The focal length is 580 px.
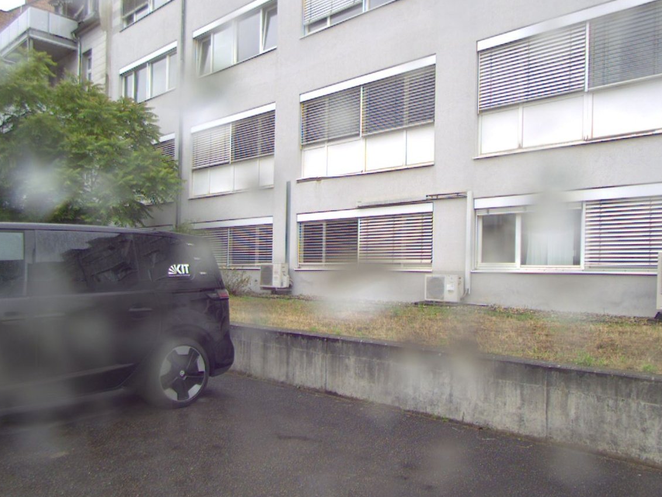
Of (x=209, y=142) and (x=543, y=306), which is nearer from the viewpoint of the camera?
(x=543, y=306)

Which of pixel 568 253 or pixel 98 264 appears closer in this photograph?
pixel 98 264

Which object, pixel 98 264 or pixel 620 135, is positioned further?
pixel 620 135

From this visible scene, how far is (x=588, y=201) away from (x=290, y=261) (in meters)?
7.69

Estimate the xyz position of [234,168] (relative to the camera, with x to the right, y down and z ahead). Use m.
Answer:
(-2.95, -2.35, 17.47)

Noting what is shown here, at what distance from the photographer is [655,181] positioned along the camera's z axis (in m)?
9.52

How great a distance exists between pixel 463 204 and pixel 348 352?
6.11 m

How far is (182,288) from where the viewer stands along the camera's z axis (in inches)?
248

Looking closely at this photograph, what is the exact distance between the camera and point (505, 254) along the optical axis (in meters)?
13.3

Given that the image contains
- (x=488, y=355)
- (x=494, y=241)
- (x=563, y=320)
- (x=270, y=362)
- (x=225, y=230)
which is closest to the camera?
(x=488, y=355)

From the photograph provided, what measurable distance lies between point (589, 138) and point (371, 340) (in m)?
6.22

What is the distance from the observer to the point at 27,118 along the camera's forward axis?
1535 centimetres

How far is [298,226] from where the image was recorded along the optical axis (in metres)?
15.5

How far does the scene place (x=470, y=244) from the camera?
11805mm

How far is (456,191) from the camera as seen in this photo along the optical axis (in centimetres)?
1195

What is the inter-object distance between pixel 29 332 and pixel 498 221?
35.9ft

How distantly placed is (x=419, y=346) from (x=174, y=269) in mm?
2780

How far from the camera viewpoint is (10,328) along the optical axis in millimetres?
4973

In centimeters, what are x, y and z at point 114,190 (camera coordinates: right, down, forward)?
(-566, -146, 1490)

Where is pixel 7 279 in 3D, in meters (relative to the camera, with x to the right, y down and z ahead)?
(-2.86, 0.27, 4.99)

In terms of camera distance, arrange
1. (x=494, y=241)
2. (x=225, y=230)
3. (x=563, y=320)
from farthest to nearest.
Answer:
(x=225, y=230) → (x=494, y=241) → (x=563, y=320)

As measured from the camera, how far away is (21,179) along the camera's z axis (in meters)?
15.5

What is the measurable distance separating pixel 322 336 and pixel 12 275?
3.45 meters
